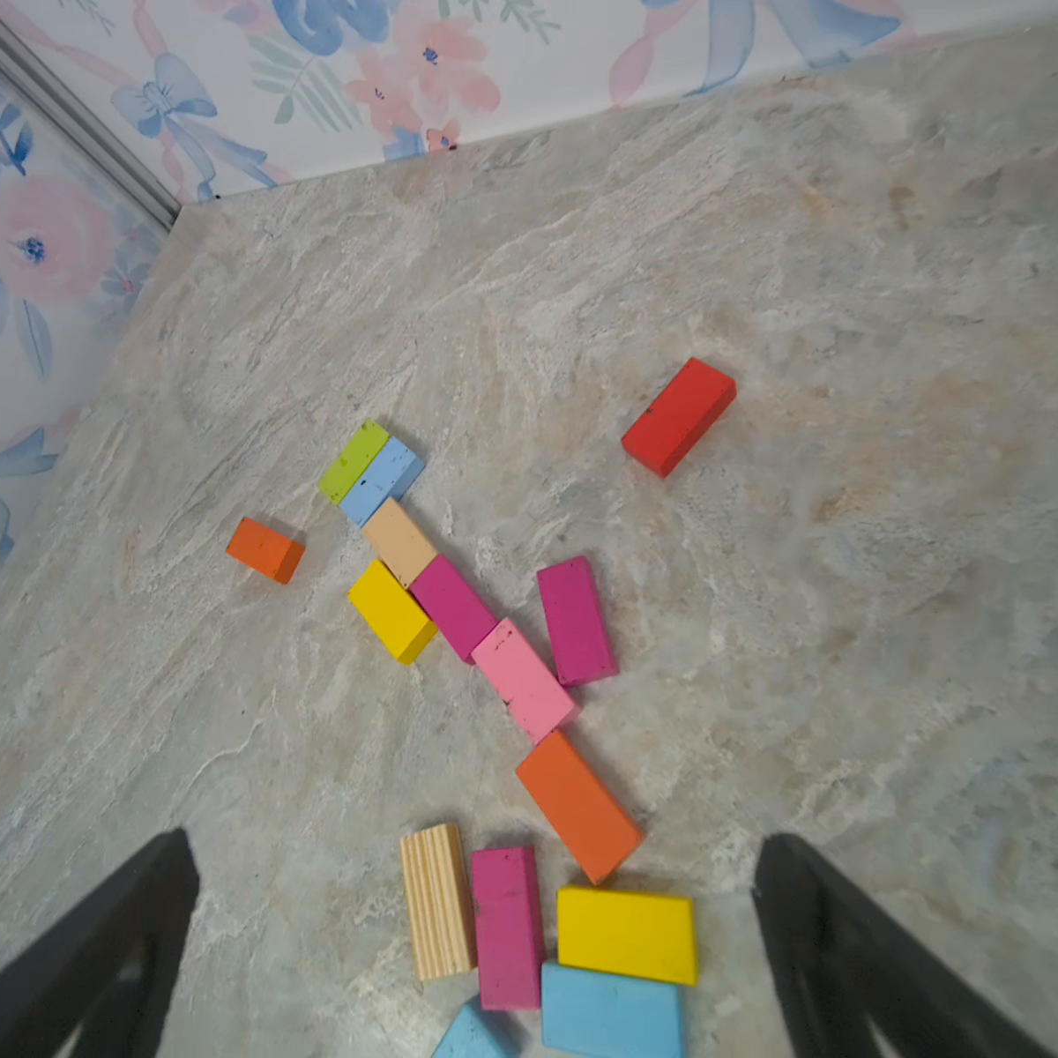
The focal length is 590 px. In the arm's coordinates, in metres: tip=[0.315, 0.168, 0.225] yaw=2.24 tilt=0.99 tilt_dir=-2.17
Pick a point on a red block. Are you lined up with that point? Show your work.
Red block: at (680, 417)
Going straight down, the gripper lands at: (685, 856)
Offset right in the picture: about 0.028 m
Offset up in the picture: about 0.211 m
Picture right, in the arm's axes = (cos(yaw), sin(yaw)) = (cos(2.24), sin(2.24)) = (-0.620, 0.784)
Picture up, in the arm's axes = (-sin(yaw), cos(yaw)) = (-0.784, -0.620)
Move = offset right * picture right + offset up * picture up = 0.028 * (-0.620, 0.784) + 0.211 * (-0.784, -0.620) = (-0.183, -0.109) m
Target = tip + move = (0.315, 0.168) + (-0.183, -0.109) = (0.132, 0.059) m
Length of the move = sqrt((-0.183)^2 + (-0.109)^2) = 0.213 m
Lined up (within 0.02 m)? 0.213 >= 0.02, so no
